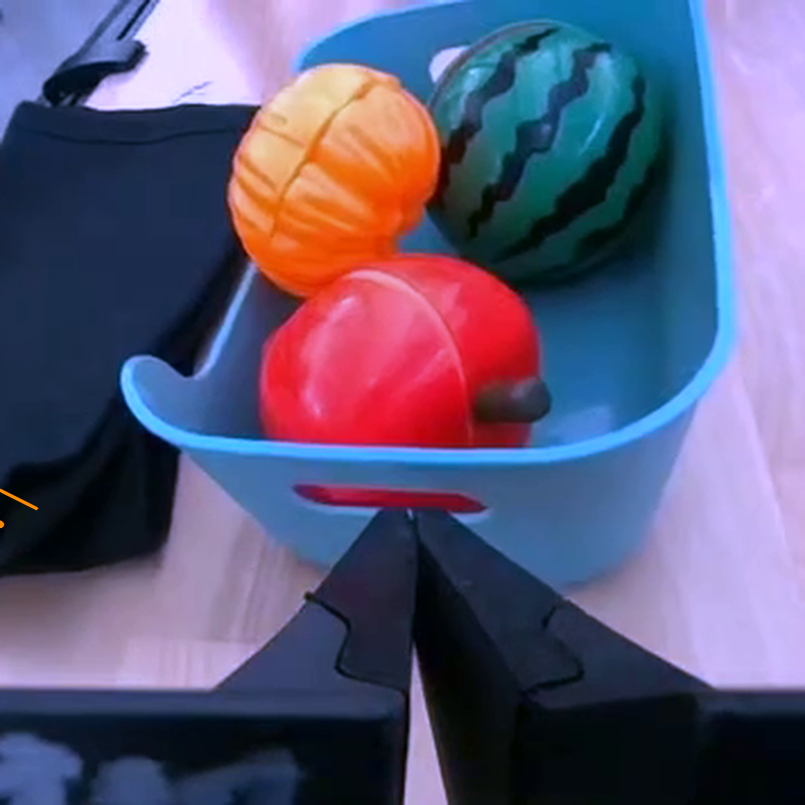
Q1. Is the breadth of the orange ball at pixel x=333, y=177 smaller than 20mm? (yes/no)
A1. no

